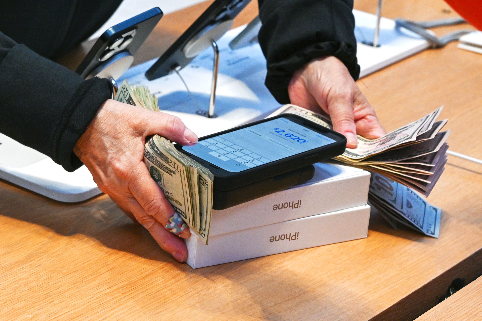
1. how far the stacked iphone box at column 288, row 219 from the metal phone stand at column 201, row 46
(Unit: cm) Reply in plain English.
Somewhere around 30.6 centimeters.
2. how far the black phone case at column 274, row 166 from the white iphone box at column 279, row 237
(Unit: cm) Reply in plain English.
Close to 7.8 centimeters.
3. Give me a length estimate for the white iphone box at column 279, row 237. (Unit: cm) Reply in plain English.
Roughly 16.4 centimeters at its longest.
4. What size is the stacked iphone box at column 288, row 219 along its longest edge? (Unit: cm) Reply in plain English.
It comes to about 16.7 centimeters.
